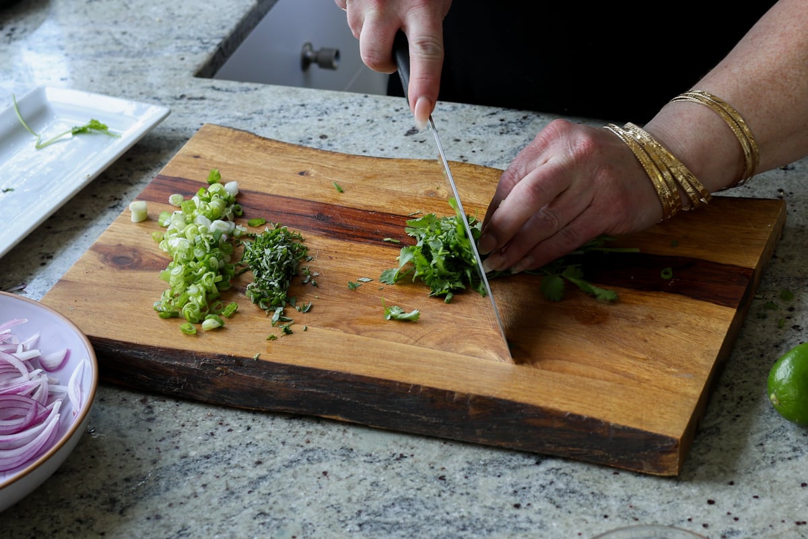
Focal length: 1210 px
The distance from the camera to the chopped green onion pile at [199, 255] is 784 millimeters.
